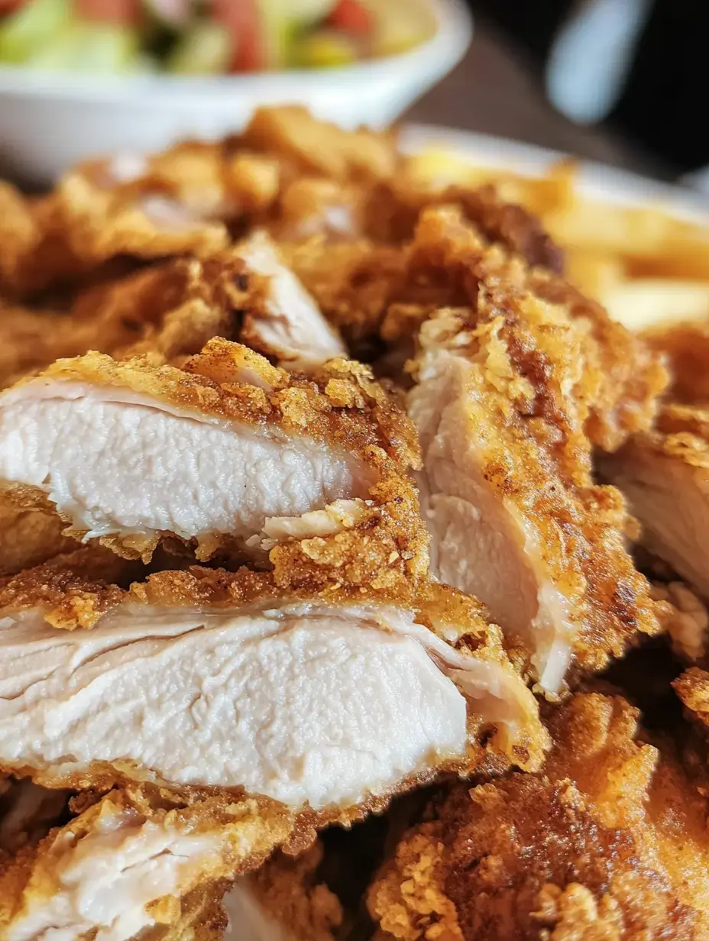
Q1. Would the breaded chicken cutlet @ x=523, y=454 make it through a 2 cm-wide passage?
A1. no

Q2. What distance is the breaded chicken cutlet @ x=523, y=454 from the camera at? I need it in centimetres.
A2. It's about 16.8 cm away.

